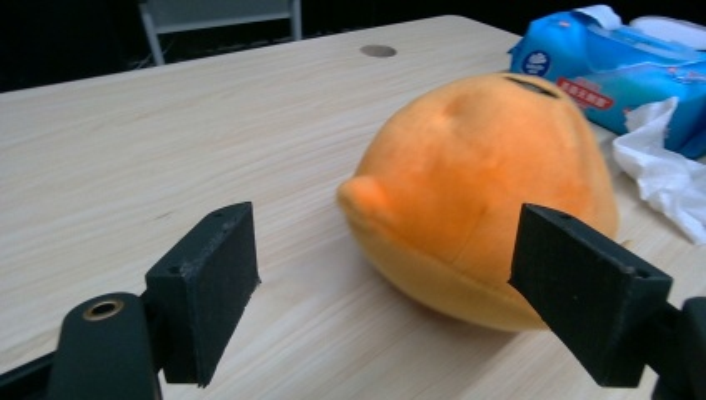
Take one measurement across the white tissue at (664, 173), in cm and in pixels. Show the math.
True size: about 10.9 cm
Edge pixels: (637, 108), (693, 240)
Size in pixels = sqrt((693 - 637)^2 + (240 - 108)^2) = 143 px
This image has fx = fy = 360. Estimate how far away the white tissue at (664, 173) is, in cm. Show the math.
Distance = focal length * true size / size in pixels = 360 * 10.9 / 143 = 27.4 cm
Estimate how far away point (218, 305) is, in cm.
7.6
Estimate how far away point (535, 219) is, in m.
0.092
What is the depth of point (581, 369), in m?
0.178
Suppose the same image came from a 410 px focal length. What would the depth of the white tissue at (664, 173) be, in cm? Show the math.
Distance = focal length * true size / size in pixels = 410 * 10.9 / 143 = 31.3 cm
